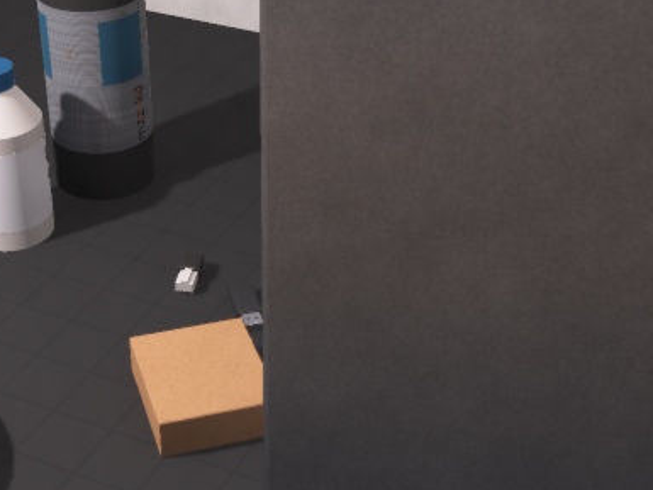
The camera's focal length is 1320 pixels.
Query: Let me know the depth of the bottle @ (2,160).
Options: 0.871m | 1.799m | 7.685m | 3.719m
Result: 0.871m
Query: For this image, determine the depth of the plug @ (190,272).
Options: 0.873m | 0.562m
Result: 0.873m
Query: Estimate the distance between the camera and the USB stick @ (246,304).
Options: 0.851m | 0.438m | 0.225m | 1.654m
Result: 0.851m
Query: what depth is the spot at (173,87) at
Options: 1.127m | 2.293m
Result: 1.127m
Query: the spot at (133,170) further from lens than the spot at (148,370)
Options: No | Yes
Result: Yes
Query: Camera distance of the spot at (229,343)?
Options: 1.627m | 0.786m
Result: 0.786m
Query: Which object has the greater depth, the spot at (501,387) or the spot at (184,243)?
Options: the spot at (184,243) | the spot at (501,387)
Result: the spot at (184,243)
